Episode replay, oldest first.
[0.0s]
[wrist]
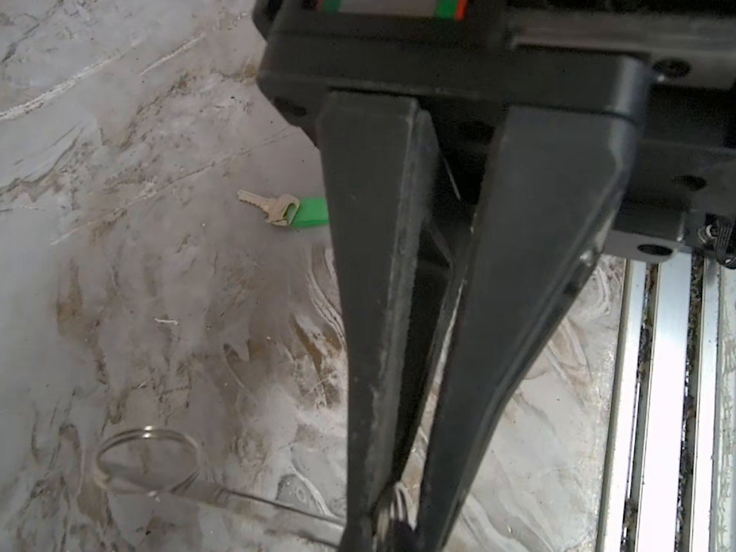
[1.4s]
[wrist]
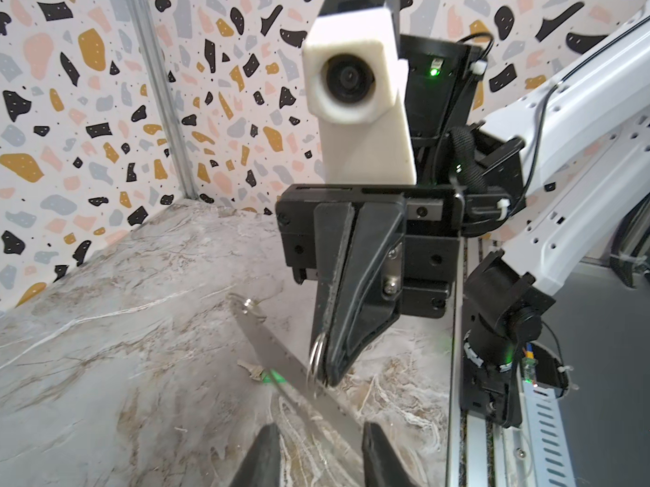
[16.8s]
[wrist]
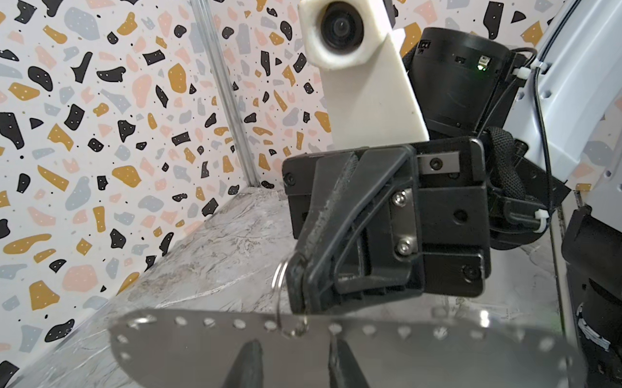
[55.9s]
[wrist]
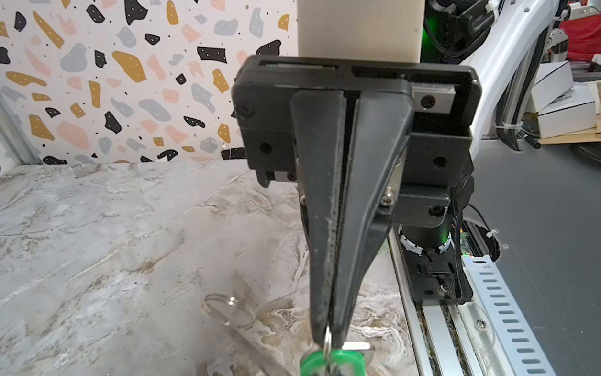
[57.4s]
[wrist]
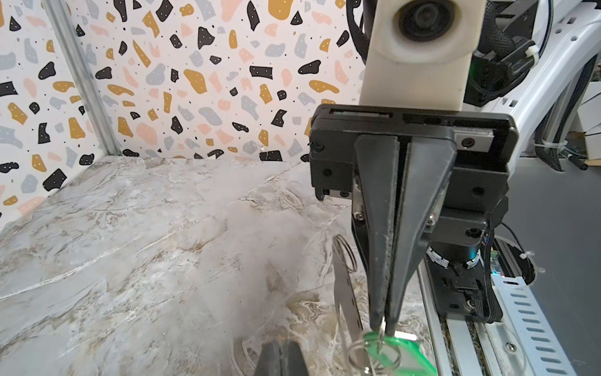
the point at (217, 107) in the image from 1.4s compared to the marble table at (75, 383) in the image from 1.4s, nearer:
the marble table at (75, 383) in the image from 1.4s
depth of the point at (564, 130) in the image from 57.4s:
62.8 centimetres
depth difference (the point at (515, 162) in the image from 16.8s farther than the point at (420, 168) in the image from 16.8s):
6.3 centimetres
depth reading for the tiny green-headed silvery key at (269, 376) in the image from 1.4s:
43.0 centimetres
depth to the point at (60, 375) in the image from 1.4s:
42.9 centimetres
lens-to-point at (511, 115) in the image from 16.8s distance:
22.4 centimetres
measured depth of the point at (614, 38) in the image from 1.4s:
28.1 centimetres
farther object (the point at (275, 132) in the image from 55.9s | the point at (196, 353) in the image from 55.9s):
the point at (196, 353) in the image from 55.9s
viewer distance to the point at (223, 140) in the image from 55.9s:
73.5 centimetres
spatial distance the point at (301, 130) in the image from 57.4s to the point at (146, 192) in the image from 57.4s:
36.6 centimetres
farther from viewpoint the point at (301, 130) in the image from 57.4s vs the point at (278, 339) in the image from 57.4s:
the point at (301, 130) in the image from 57.4s
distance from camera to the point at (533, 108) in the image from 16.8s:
22.2 centimetres
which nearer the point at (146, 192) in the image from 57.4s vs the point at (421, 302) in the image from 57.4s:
the point at (421, 302) in the image from 57.4s
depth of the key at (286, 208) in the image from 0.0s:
39.7 centimetres
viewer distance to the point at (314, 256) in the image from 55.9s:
10.0 centimetres
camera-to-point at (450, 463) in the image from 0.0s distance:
9.6 centimetres
